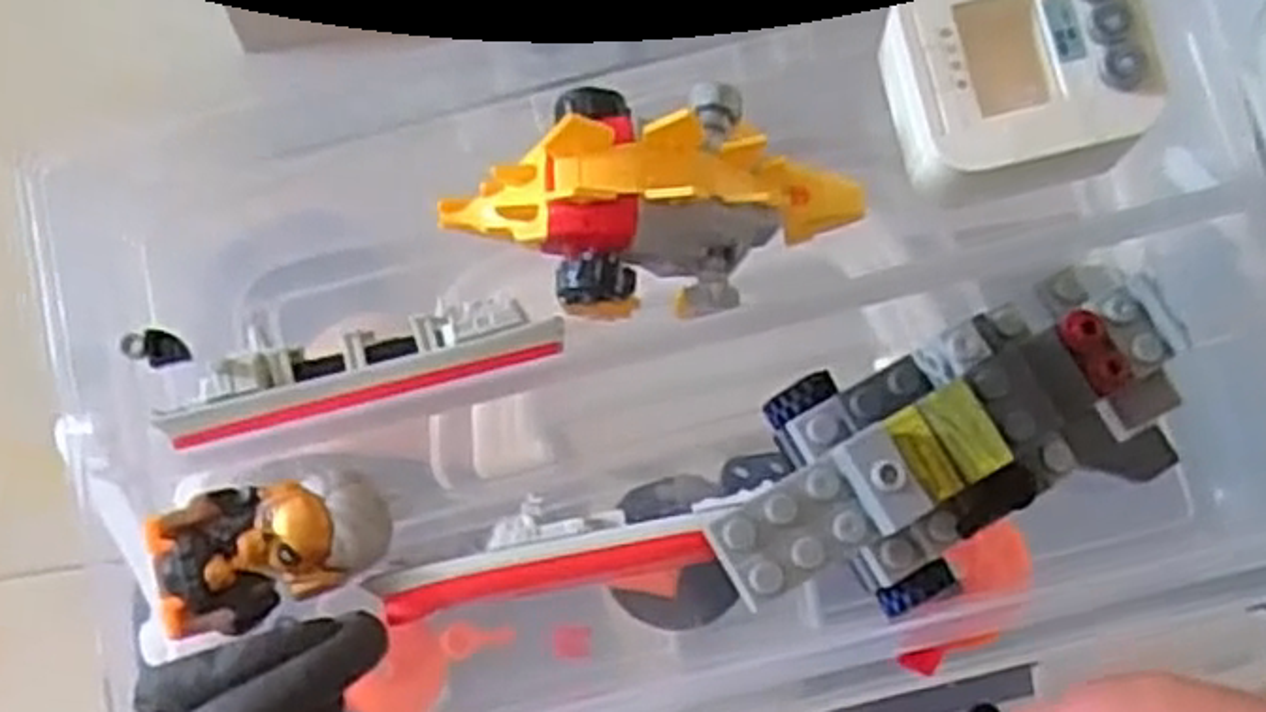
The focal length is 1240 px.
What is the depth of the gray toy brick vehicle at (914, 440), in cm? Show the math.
Opposite edges: (731, 580), (1184, 334)
Actual size ≈ 8.8 cm
Apparent size = √((1184 − 731)² + (580 − 334)²) = 515 px
Distance from the camera = focal length × actual size / apparent size = 1240 × 8.8 / 515 = 21.2 cm
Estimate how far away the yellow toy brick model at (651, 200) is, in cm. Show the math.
Opposite edges: (437, 206), (866, 206)
Actual size ≈ 7.5 cm
Apparent size = 866 − 437 = 429 px
Distance from the camera = focal length × actual size / apparent size = 1240 × 7.5 / 429 = 21.7 cm
